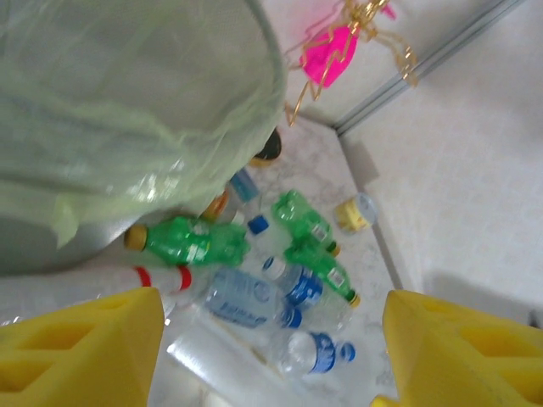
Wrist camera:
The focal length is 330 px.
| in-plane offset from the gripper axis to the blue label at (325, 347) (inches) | right 2.8 and down 13.0 |
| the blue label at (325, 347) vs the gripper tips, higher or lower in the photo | lower |
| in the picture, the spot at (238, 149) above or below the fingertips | above |
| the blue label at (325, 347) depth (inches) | 18.1 |
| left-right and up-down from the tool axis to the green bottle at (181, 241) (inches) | left 4.4 and down 6.4 |
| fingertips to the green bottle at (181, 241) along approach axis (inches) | 9.9 |
